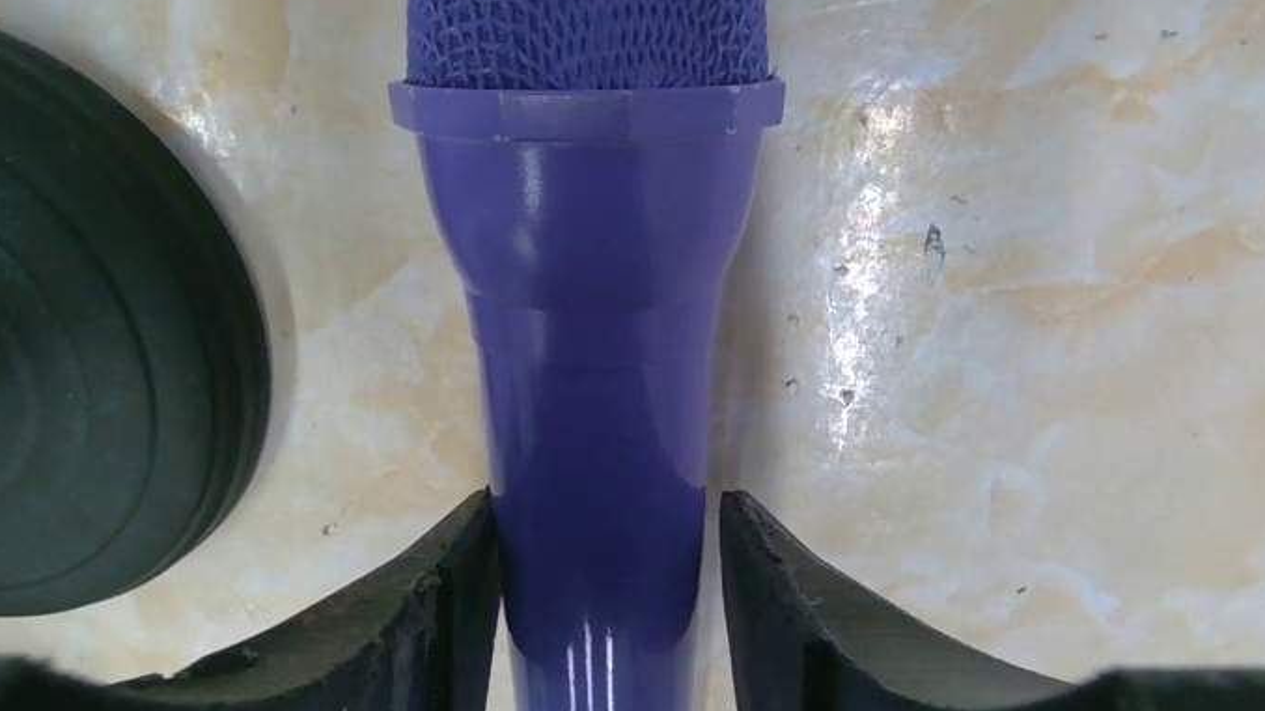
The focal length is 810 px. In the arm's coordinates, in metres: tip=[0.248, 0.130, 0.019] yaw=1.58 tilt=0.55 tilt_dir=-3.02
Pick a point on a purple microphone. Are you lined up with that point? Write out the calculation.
Purple microphone: at (590, 94)
Spot straight below the gripper: (611, 505)
Error right in the image ≈ 0.001 m
Error up in the image ≈ 0.070 m
Image right, in the arm's axes = (cos(yaw), sin(yaw)) = (cos(1.58), sin(1.58)) = (-0.009, 1.000)
Image up, in the arm's axes = (-sin(yaw), cos(yaw)) = (-1.000, -0.009)
Move = error right × image right + error up × image up = 0.001 × (-0.009, 1.000) + 0.070 × (-1.000, -0.009) = (-0.070, 0.000) m
New position = tip + move = (0.248, 0.130) + (-0.070, 0.000) = (0.178, 0.130) m
Length of the move = √((-0.070)² + 0.000²) = 0.070 m
Lined up (within 0.02 m)? 0.070 ≥ 0.02, so no
